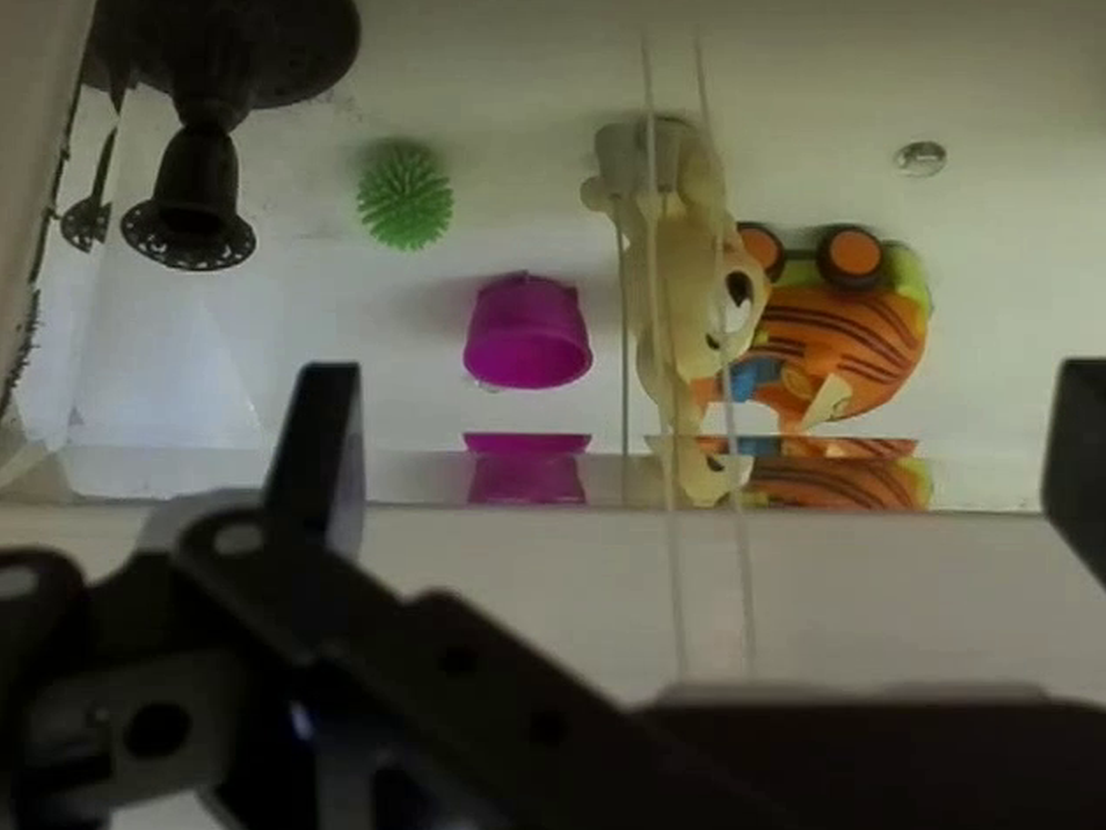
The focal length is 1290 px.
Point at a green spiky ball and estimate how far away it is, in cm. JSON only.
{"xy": [401, 183], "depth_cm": 49.0}
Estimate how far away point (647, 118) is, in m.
0.473
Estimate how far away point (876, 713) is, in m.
0.095
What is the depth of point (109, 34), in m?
0.347
